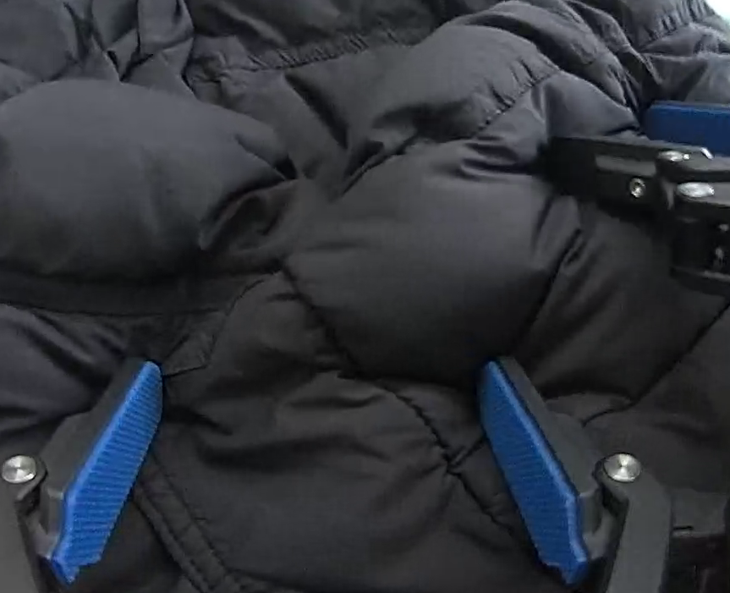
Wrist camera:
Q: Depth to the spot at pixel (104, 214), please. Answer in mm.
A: roughly 119 mm
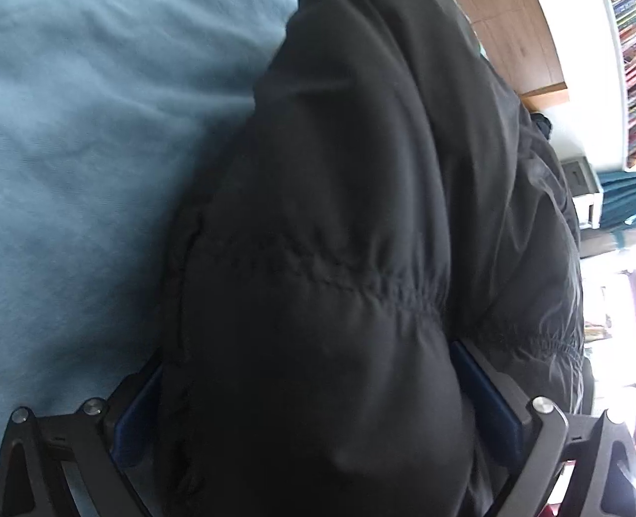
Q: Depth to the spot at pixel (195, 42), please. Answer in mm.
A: roughly 106 mm
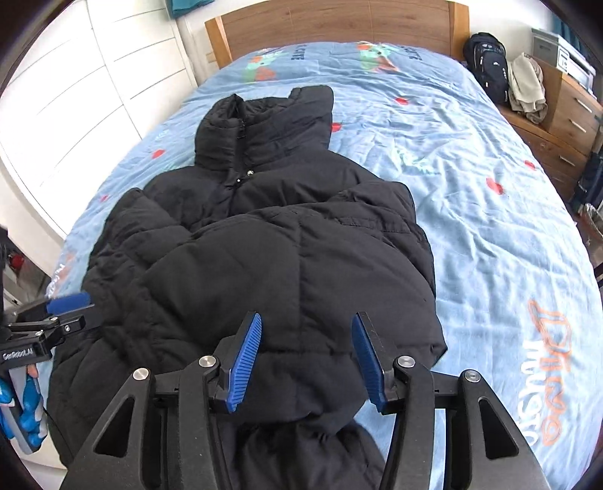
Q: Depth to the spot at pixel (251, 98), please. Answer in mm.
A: roughly 700 mm
